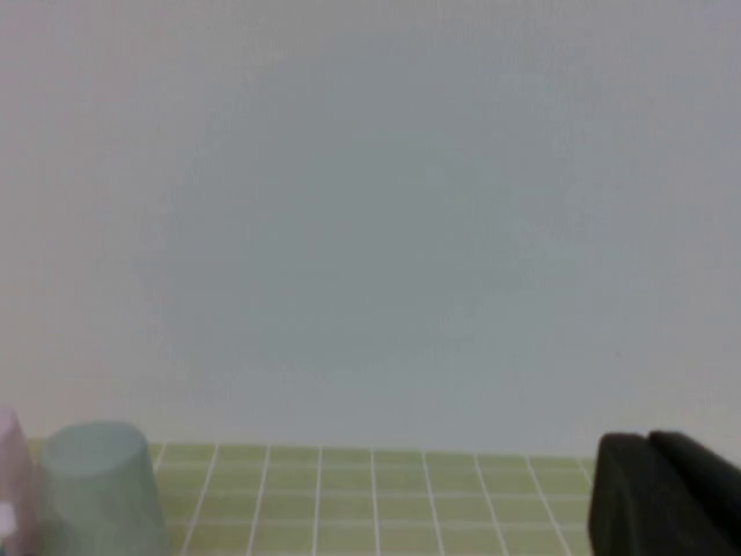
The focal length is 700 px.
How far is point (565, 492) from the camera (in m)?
0.636
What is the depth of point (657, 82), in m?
0.559
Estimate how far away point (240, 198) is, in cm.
59.0
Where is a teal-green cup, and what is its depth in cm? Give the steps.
Location: (102, 490)
Endpoints: (42, 491), (156, 487)
Size in pixels = √((156 - 42)² + (491 - 487)²) = 114 px
Physical size ≈ 6.3 cm
Depth = focal length × physical size / size in pixels = 700 × 6.3 / 114 = 38.7 cm
